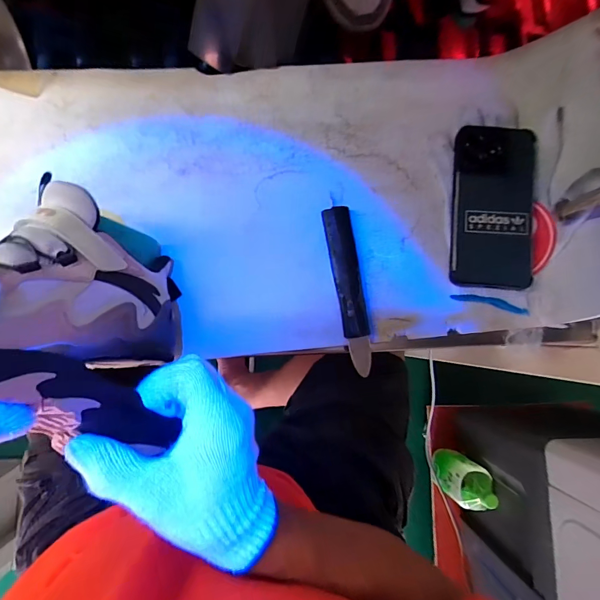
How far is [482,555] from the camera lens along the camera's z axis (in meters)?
0.838

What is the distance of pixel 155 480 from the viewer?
0.781ft

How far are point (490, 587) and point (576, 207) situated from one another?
834 millimetres

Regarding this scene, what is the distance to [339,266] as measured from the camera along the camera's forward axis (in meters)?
0.377

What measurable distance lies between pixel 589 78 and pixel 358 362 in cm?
34.8

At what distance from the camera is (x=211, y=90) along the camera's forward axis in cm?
39.1

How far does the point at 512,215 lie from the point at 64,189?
1.313 ft

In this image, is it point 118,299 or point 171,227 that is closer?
point 118,299

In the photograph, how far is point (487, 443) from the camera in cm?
85.1

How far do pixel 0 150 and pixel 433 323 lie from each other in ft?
1.531

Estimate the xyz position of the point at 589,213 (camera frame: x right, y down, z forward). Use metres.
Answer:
(0.274, -0.082, 0.361)

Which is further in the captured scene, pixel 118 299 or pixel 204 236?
pixel 204 236

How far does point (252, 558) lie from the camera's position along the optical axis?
0.267 metres

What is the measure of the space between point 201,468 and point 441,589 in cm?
26.9

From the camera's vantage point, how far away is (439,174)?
1.306 ft

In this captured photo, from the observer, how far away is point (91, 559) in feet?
1.295

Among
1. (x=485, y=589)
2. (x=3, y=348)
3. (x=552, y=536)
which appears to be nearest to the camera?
(x=3, y=348)

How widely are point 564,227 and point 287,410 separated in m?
0.470

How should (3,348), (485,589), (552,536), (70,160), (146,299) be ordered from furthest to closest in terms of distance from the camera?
1. (485,589)
2. (552,536)
3. (70,160)
4. (146,299)
5. (3,348)

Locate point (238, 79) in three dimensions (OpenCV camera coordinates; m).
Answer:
(-0.064, -0.228, 0.395)

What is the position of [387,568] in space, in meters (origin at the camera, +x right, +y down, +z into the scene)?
(0.076, 0.232, 0.330)

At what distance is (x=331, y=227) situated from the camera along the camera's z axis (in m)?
0.382
